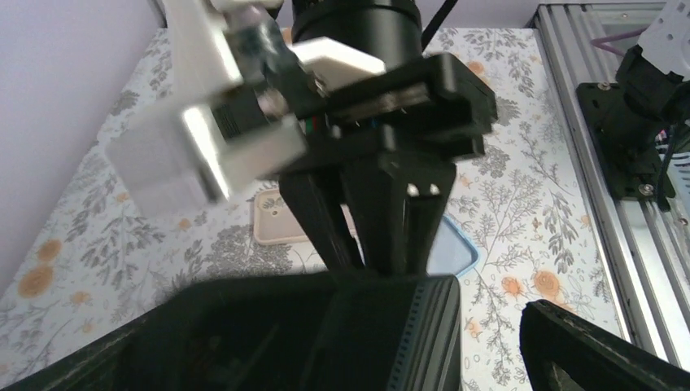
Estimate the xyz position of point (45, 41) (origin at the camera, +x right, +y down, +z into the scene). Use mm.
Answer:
(-401, -204, 465)

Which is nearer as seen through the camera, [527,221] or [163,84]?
[527,221]

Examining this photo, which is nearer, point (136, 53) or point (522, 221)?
point (522, 221)

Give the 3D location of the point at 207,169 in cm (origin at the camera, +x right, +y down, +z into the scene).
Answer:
(-3.1, -0.6, 7.9)

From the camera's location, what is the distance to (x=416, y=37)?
5.90 inches

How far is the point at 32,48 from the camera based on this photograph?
44.8cm

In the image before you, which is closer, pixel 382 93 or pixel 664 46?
pixel 382 93

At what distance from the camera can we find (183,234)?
45.0cm

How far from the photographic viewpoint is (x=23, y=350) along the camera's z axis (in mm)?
387

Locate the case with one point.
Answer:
[382,334]

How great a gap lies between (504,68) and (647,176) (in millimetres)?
256

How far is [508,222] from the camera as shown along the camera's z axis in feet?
1.417

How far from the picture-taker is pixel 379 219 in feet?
0.422

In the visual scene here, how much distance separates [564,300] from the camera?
38.2 centimetres

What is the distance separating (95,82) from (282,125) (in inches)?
24.23

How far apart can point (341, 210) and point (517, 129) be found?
1.462ft

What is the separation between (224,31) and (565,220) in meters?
0.465

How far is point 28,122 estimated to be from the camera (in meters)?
0.449
